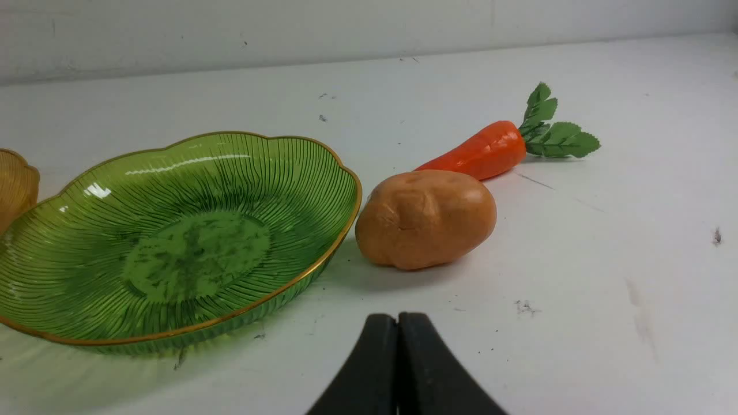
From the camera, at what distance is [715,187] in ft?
1.383

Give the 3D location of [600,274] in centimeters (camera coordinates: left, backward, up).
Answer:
(-14.5, -34.5, -3.8)

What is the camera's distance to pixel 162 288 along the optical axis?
36.0 centimetres

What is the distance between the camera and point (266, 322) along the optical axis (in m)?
0.328

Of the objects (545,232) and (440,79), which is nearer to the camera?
(545,232)

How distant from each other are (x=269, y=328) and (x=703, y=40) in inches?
28.53

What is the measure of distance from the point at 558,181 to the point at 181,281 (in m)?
0.311

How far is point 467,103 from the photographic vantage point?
59.9cm

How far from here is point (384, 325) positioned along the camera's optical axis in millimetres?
107

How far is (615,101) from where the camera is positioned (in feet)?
1.894

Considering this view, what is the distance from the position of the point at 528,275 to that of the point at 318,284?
141 millimetres

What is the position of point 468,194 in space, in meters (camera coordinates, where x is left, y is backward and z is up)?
(-0.056, -0.329, 0.014)

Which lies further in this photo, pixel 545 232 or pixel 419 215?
pixel 545 232

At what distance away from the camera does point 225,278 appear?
364 mm

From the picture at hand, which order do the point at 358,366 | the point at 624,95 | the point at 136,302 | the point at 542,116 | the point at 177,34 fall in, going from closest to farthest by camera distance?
the point at 358,366 → the point at 136,302 → the point at 542,116 → the point at 624,95 → the point at 177,34

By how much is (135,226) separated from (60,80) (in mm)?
486

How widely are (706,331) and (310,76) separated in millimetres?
565

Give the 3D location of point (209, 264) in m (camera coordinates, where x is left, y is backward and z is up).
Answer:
(0.124, -0.379, -0.035)

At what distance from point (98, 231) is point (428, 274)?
0.838ft

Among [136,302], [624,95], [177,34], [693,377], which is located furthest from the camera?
[177,34]

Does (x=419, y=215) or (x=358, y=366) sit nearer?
(x=358, y=366)

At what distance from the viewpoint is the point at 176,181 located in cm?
44.9

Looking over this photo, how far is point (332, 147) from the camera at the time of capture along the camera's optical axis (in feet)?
1.733
